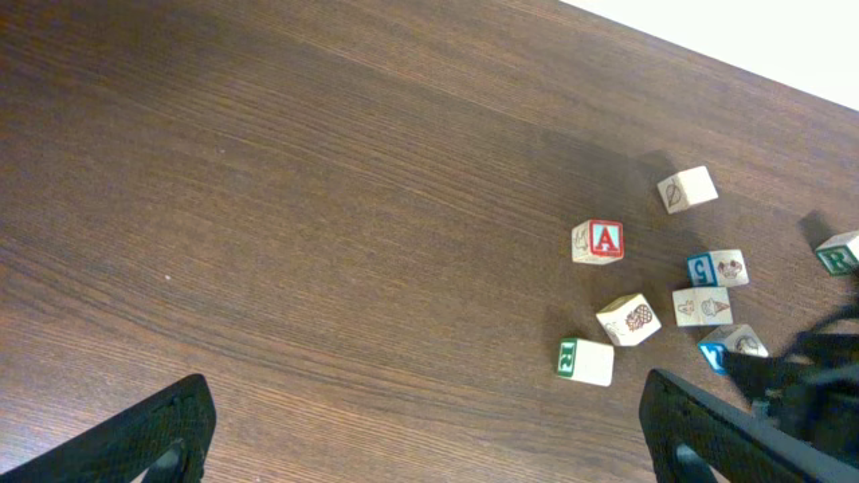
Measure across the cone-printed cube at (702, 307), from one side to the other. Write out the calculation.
Physical size: about 3.1 cm
Edge pixels: (702, 287), (702, 325)
Size in pixels = 325 - 287 = 38 px
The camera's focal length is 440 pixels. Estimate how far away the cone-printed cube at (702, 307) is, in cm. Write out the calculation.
Distance from the camera = focal length * physical size / size in pixels = 440 * 3.1 / 38 = 35.9 cm
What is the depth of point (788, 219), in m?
0.427
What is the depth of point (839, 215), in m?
0.438
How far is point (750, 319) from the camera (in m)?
0.393
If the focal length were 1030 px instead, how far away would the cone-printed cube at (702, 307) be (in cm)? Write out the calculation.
Distance from the camera = focal length * physical size / size in pixels = 1030 * 3.1 / 38 = 84.0 cm
